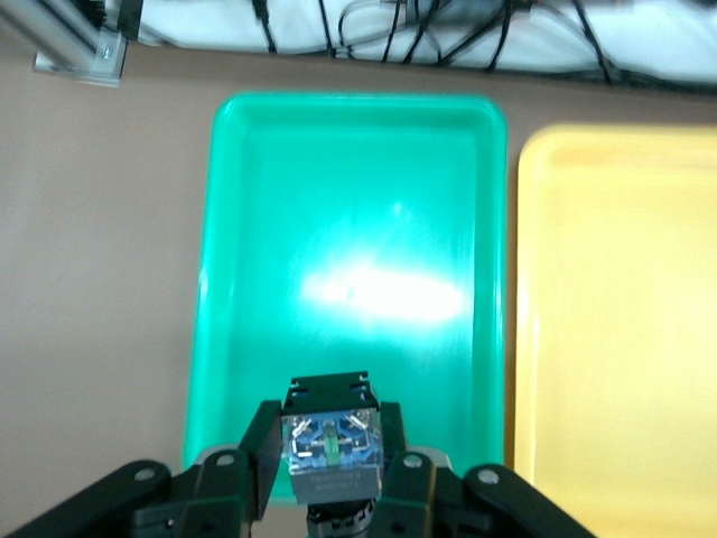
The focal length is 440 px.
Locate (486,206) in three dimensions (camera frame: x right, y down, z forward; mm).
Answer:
(106, -54, 365)

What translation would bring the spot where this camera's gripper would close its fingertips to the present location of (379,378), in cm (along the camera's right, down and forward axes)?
(2.6, 3.0, 20.1)

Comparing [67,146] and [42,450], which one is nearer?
[42,450]

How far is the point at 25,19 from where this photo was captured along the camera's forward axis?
14.09 inches

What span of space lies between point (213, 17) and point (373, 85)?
0.169 m

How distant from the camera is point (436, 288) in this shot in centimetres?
37.1

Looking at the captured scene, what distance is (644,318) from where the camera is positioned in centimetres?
35.8

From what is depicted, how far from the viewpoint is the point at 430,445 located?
1.166 ft

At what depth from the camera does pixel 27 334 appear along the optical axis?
38.5cm

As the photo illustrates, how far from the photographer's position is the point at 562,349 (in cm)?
35.9

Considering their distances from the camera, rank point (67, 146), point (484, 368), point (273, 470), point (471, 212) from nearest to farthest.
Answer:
point (273, 470)
point (484, 368)
point (471, 212)
point (67, 146)

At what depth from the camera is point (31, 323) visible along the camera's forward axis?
1.267ft

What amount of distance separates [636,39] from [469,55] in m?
0.146

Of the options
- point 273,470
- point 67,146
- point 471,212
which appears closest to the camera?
point 273,470

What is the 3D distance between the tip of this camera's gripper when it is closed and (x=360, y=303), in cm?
21.2

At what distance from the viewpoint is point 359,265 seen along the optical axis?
37.7 cm

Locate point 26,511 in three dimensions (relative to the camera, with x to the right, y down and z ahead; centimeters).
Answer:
(-28.5, 20.5, 36.7)

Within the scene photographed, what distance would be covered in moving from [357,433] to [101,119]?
405 millimetres

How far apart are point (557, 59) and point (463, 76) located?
0.086 metres

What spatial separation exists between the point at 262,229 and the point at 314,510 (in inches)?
10.32

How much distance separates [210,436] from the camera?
14.05 inches

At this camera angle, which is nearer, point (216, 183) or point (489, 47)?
point (216, 183)

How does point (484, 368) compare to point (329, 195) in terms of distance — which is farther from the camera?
point (329, 195)

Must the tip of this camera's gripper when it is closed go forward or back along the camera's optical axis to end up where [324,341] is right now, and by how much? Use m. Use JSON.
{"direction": "forward", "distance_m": 0.207}

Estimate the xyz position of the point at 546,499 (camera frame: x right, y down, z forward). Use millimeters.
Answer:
(43, 53, 101)

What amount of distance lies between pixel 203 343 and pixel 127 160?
0.190 metres

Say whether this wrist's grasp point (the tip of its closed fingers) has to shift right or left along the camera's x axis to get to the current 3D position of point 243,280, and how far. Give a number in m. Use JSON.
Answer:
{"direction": "left", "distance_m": 0.092}
